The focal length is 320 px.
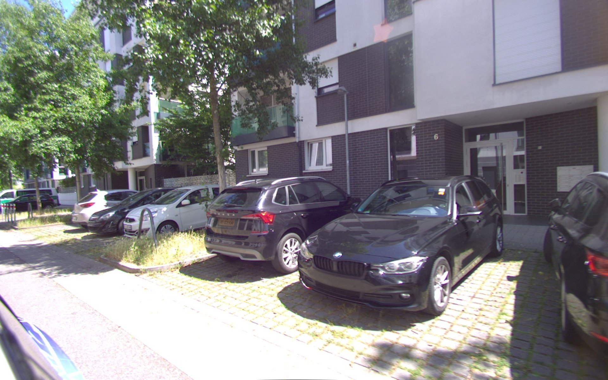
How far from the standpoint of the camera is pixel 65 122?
1457cm

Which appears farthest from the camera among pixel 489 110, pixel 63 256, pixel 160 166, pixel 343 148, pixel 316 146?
pixel 160 166

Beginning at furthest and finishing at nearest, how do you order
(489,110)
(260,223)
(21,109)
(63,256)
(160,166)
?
(160,166)
(21,109)
(489,110)
(63,256)
(260,223)

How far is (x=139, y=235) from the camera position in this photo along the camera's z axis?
7.73 metres

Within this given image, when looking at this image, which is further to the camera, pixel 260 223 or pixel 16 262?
pixel 16 262

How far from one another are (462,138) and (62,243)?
13.6m

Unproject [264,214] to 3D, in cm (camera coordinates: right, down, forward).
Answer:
(-54, 37, 482)

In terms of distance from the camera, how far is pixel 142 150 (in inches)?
906

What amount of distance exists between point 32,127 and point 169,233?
35.7ft

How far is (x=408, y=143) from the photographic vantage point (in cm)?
1529

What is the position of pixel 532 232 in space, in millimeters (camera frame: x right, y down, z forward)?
(5204, 943, 7052)

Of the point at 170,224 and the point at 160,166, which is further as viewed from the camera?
the point at 160,166

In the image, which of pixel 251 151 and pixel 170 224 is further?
pixel 251 151

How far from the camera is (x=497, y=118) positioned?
9653 millimetres

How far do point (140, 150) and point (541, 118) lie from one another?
23.3m

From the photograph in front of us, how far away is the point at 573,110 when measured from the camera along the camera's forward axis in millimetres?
8769

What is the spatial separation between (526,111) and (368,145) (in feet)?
14.9

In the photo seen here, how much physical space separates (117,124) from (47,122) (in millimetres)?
2749

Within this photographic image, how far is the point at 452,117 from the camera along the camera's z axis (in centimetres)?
915

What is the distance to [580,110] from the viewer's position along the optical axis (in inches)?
341

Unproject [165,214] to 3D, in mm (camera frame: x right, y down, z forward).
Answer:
(-3667, 683, 8661)

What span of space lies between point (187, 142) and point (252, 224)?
16223 millimetres

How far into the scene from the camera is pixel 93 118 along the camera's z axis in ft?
49.0
